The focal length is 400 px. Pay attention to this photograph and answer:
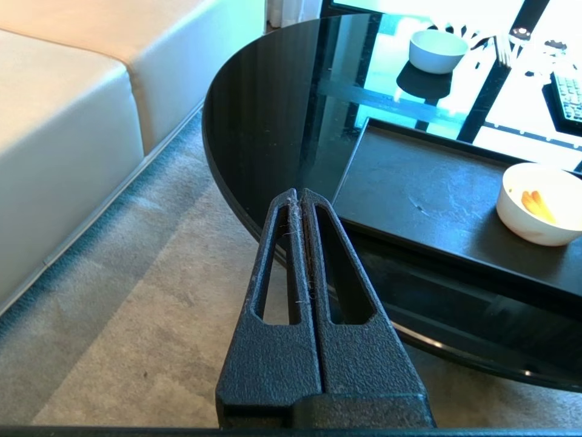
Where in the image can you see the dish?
(556, 213)

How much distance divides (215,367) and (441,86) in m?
0.736

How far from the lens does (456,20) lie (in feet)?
3.522

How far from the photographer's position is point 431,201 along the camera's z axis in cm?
56.2

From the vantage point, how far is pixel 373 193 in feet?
1.837

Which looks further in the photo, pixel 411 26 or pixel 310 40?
pixel 411 26

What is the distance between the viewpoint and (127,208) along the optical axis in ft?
3.637

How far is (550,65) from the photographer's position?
92.0 cm

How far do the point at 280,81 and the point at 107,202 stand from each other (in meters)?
0.508

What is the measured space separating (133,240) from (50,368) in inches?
14.36

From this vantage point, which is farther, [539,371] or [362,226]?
[362,226]

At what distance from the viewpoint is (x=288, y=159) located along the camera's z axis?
0.597 m

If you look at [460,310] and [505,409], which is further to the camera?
[505,409]

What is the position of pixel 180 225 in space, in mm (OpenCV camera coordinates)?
(-307, 21, 1080)

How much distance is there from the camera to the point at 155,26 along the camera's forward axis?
96.4cm

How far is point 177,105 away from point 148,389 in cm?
74.1

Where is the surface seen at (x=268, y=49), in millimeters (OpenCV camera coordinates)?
(-49, -358, 850)

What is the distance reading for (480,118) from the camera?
2.441ft
